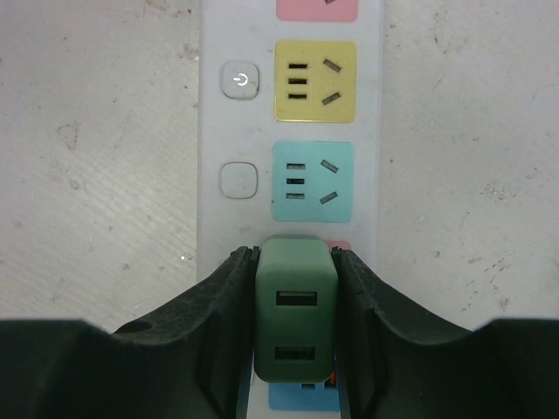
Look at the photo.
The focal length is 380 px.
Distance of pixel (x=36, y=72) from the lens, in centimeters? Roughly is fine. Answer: 19
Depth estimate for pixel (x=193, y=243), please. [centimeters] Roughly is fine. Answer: 20
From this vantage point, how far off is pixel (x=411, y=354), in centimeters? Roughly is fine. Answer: 5
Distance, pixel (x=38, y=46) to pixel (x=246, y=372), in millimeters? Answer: 183
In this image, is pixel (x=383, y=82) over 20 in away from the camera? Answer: No
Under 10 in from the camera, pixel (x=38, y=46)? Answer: Yes
